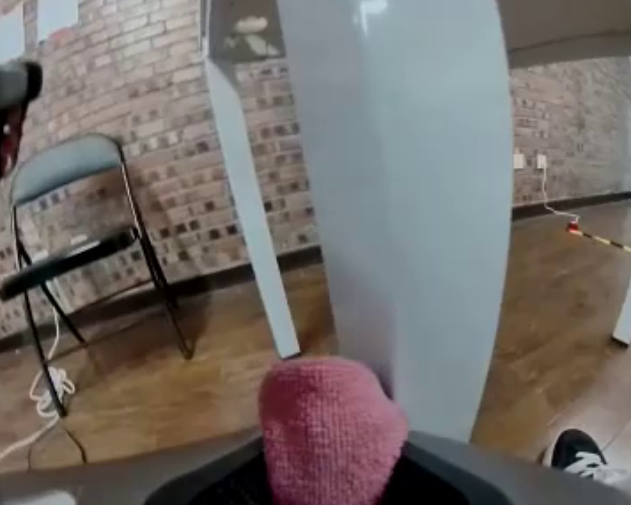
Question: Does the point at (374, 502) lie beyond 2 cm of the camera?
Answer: yep

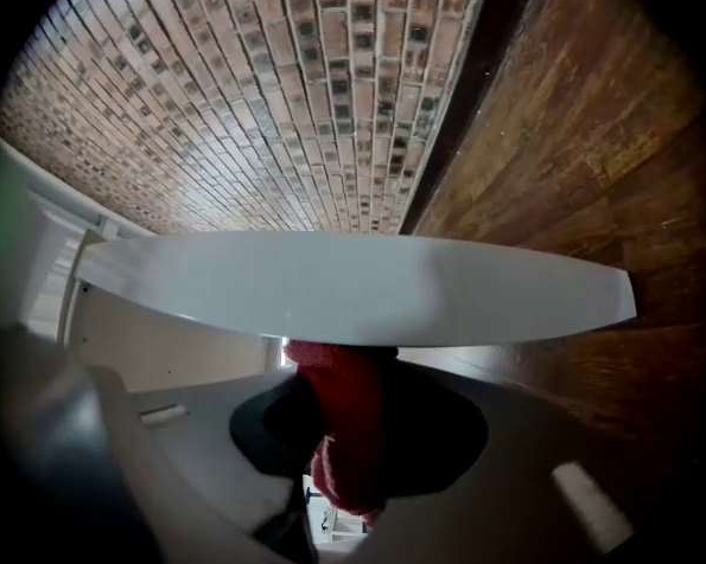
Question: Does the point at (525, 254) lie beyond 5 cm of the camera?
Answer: yep

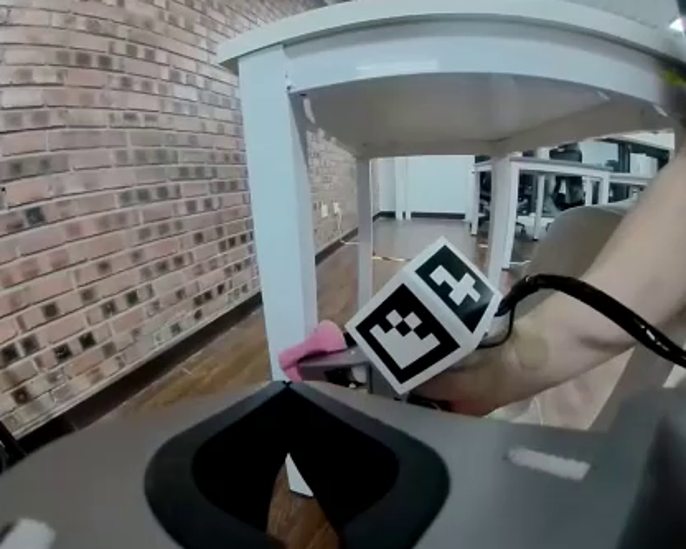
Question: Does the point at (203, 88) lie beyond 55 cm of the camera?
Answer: yep

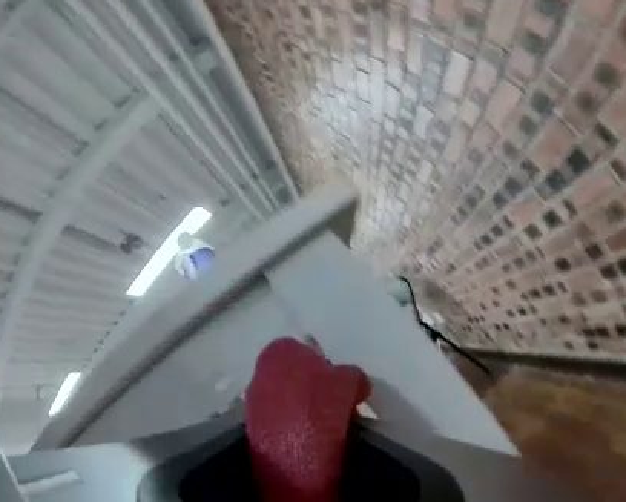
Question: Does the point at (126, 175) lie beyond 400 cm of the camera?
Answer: nope

